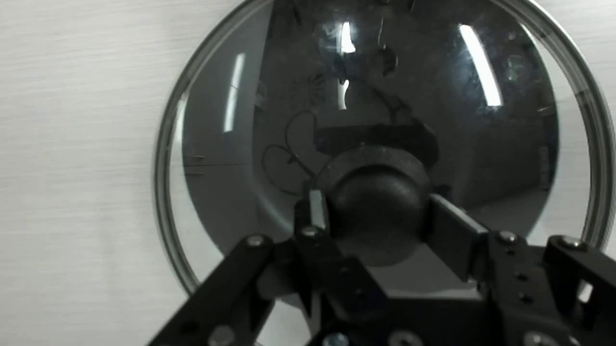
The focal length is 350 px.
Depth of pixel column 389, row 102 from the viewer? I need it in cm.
approx. 19.1cm

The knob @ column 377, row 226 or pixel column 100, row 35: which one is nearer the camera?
the knob @ column 377, row 226

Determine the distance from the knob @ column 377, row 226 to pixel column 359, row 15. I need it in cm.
approx. 11.0cm

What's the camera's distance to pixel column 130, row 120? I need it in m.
approx. 0.356m

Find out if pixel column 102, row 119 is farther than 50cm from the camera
no

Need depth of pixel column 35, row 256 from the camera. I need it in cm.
approx. 40.0cm

